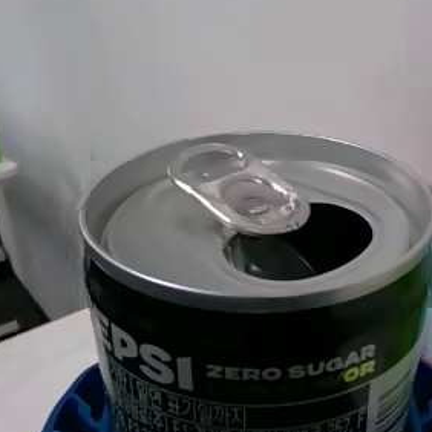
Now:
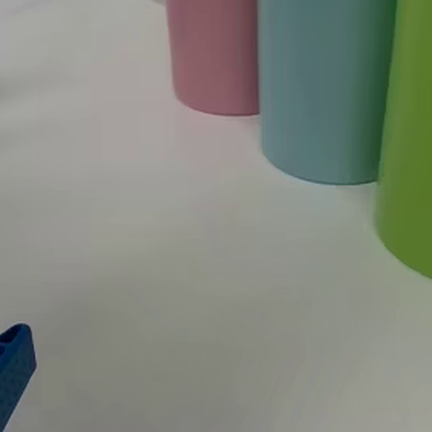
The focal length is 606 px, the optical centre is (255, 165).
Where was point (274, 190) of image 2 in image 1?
out of view
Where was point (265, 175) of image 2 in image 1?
out of view
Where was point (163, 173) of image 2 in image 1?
out of view
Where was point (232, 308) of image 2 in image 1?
out of view
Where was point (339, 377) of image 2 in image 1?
out of view
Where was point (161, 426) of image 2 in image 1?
out of view
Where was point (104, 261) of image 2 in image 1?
out of view
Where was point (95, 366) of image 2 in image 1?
out of view
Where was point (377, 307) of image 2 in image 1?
out of view
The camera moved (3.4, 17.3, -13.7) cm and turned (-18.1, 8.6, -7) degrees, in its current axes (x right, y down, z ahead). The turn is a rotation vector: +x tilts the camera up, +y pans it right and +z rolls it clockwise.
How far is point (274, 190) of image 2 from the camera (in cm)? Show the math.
In image 1: out of view, so can't triangulate
Depth ≈ 54.9 cm
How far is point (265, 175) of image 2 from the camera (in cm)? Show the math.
In image 1: out of view, so can't triangulate
Depth ≈ 57.1 cm
